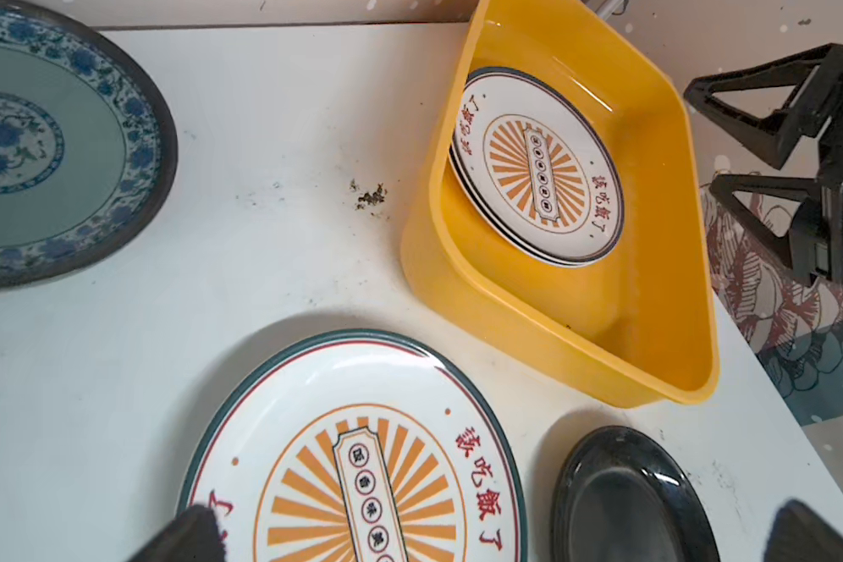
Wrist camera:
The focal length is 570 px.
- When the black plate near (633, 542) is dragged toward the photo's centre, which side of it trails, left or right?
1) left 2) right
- 2
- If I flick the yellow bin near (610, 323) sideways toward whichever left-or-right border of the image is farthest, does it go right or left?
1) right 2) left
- 2
